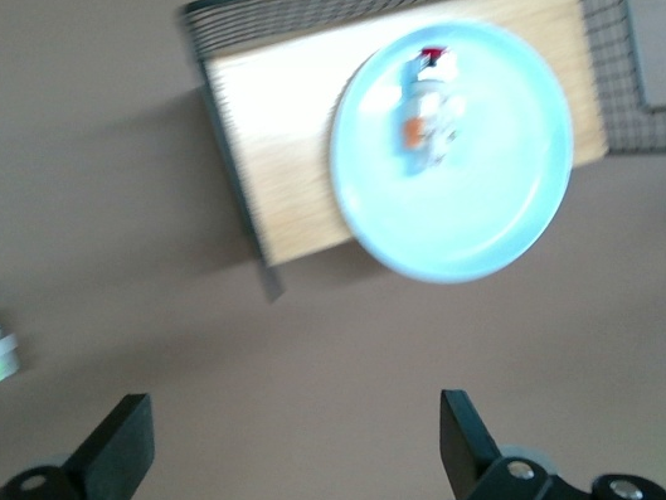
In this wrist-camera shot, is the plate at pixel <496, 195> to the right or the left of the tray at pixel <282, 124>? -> Right
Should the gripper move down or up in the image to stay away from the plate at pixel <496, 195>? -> Down
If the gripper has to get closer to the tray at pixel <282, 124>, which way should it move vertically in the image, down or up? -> Up
